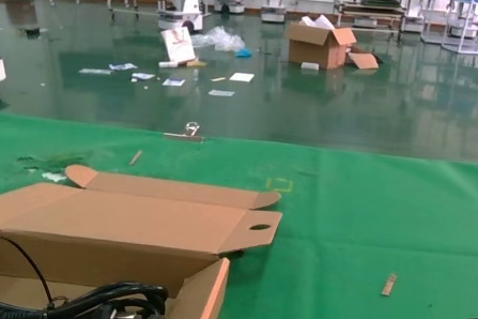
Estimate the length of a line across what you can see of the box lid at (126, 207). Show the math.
Physical span ≈ 32.2 cm
Edges: (4, 193), (277, 225)
Span in pixels = √((277 - 4)² + (225 - 193)²) = 275 px
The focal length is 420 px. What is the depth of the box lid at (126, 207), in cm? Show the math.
Depth = focal length × physical span / span in pixels = 420 × 32.2 / 275 = 49.2 cm
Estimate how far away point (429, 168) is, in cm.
71.4
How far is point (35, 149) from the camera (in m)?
0.678
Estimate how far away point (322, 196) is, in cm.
61.3
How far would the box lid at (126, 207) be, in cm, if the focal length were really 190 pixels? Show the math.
Depth = focal length × physical span / span in pixels = 190 × 32.2 / 275 = 22.2 cm
